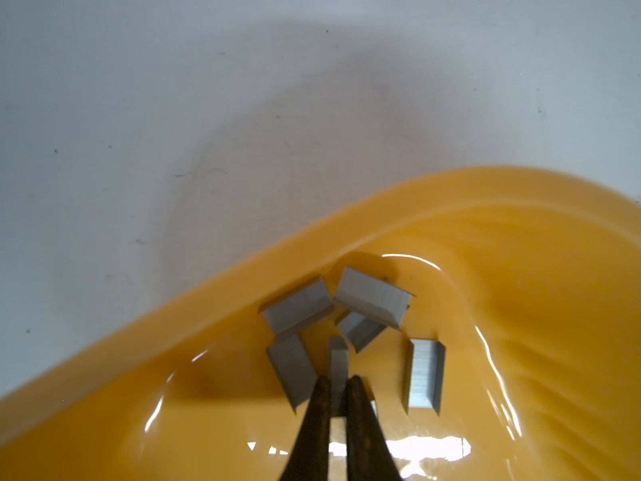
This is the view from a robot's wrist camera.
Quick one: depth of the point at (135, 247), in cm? 10.2 centimeters
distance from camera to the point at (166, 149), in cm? 10.2 centimeters
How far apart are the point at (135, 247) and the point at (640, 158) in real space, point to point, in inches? 8.0 inches
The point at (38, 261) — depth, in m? 0.102 meters
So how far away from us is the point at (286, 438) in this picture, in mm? 105 millimeters
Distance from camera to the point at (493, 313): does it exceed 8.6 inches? no
